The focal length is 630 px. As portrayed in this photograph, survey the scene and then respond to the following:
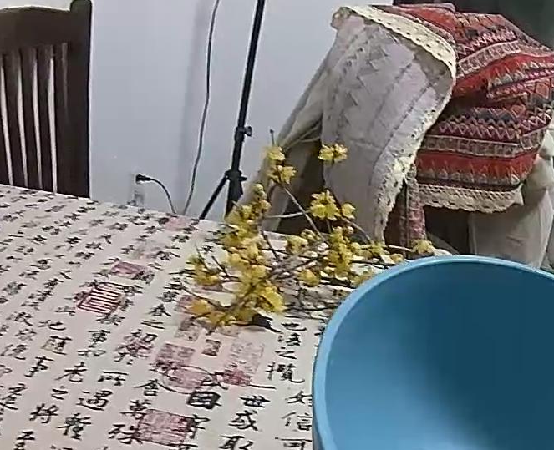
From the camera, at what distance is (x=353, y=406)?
20.2cm

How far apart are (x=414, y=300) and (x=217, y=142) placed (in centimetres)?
173.4

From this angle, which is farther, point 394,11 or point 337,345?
point 394,11

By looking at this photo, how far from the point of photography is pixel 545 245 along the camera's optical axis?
4.150 feet

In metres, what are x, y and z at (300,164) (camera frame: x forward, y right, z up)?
(1.313, 0.047, 0.127)

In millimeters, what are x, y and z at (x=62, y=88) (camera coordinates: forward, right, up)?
(1180, -431, 280)

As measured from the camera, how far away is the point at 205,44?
1985 mm

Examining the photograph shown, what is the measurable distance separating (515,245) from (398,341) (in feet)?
3.642

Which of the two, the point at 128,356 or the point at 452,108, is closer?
the point at 128,356

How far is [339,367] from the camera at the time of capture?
0.191 meters

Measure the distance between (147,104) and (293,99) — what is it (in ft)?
1.449

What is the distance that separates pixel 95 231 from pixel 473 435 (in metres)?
0.551

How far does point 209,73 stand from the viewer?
1.855m

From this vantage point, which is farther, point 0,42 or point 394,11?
point 394,11

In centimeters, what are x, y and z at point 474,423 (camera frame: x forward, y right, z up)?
(23.3, 7.8, -7.9)

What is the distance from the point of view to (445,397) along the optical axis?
23.3 centimetres

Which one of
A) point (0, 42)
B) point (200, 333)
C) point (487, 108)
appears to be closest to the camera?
point (200, 333)

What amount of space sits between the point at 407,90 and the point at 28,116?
26.65 inches

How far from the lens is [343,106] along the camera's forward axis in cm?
114.3

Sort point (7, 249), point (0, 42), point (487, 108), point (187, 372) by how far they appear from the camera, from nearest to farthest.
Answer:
point (187, 372)
point (7, 249)
point (0, 42)
point (487, 108)

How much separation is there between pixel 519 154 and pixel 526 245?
0.760 feet

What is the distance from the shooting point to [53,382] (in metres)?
0.432

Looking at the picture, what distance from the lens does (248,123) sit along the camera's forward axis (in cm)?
187.8
